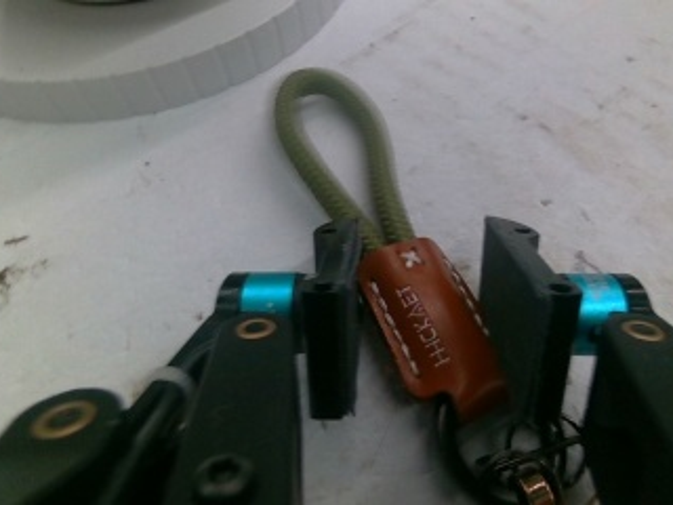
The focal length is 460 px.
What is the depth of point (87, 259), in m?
0.116
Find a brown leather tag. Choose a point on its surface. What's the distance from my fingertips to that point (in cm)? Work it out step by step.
Where the fingertips would meet: at (419, 282), depth ~ 11.4 cm
Brown leather tag: at (425, 308), depth ~ 8.8 cm
Forward = object depth - fingertip depth = 8.8 - 11.4 = -2.6 cm
Right of the fingertips ~ -0.1 cm
Down from the fingertips ~ 0.3 cm
Total distance = sqrt(forward**2 + right**2 + down**2) = sqrt((-2.6)**2 + (-0.1)**2 + 0.3**2) = 2.6 cm
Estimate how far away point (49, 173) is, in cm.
12.9
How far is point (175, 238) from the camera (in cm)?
11.9
